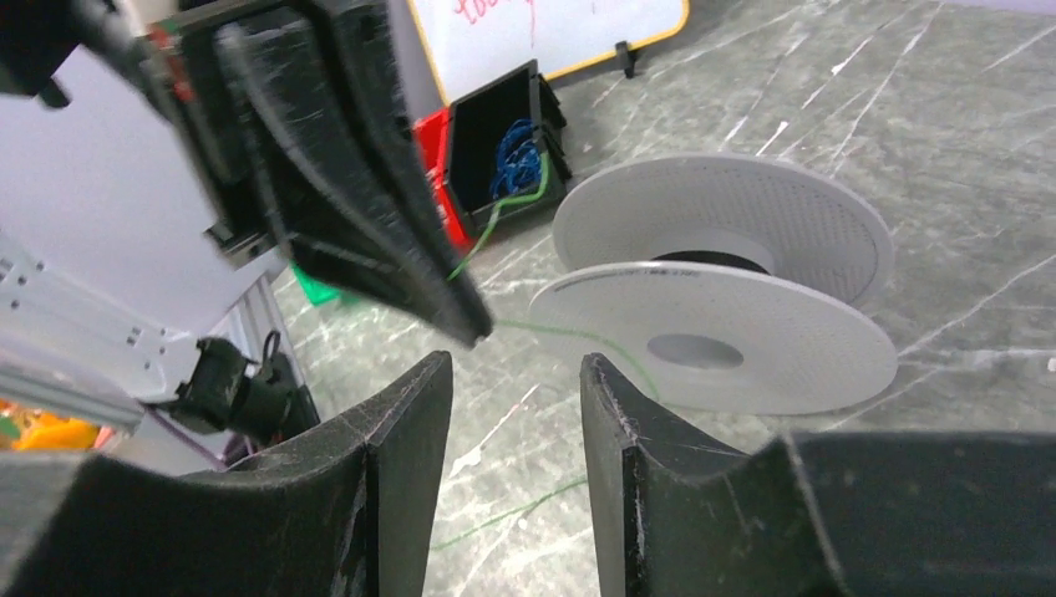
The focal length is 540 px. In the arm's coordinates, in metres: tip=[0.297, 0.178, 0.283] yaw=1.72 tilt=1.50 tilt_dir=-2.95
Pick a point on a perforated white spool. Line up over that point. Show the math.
Perforated white spool: at (742, 205)
Going straight down, the gripper lands at: (738, 541)
Offset right in the picture ~ 0.063 m
Offset up in the picture ~ 0.130 m
Picture right, in the arm's axes = (cos(yaw), sin(yaw)) = (cos(1.72), sin(1.72)) = (-0.149, 0.989)
Picture up, in the arm's axes = (-sin(yaw), cos(yaw)) = (-0.989, -0.149)
Move = offset right * picture right + offset up * picture up = 0.063 * (-0.149, 0.989) + 0.130 * (-0.989, -0.149) = (-0.138, 0.043) m
Goal = tip + move = (0.297, 0.178) + (-0.138, 0.043) = (0.159, 0.221) m
Length of the move = sqrt((-0.138)**2 + 0.043**2) = 0.145 m
Lined up before the move (within 0.02 m)? 0.145 >= 0.02, so no
